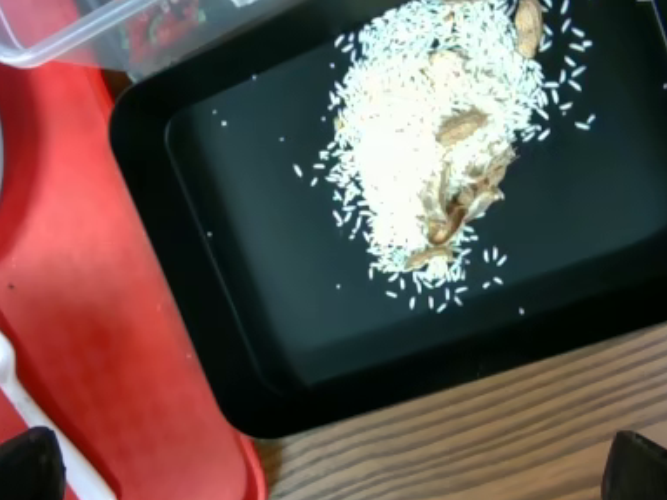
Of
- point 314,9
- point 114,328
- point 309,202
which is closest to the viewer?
point 314,9

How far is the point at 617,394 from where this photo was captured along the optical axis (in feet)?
0.937

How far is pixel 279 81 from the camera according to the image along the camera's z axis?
0.290 meters

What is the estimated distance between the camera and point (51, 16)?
25.9cm

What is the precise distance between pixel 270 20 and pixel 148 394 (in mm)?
220

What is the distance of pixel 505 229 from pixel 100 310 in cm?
23.2

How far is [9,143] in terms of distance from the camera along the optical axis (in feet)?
1.063

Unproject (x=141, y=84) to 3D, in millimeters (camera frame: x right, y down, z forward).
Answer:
(-91, -78, 267)

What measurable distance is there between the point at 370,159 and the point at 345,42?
0.059 meters

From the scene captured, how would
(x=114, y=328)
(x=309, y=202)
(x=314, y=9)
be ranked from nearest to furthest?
(x=314, y=9) → (x=309, y=202) → (x=114, y=328)

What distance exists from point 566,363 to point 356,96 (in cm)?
17.3

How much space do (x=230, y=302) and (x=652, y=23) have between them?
0.248 m

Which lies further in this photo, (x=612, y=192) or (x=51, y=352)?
(x=51, y=352)

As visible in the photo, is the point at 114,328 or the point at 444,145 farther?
the point at 114,328

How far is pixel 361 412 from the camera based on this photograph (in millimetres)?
275

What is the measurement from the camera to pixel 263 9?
267mm

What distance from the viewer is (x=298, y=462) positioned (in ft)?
1.062

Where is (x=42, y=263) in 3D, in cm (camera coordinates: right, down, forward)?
(-17.1, 0.8, 33.2)

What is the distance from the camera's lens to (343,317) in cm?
30.4

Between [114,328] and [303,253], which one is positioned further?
[114,328]

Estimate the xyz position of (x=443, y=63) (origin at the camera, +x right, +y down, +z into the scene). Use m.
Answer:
(0.053, -0.090, 0.272)

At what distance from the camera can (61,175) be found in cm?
32.1

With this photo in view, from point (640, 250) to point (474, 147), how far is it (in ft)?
0.310
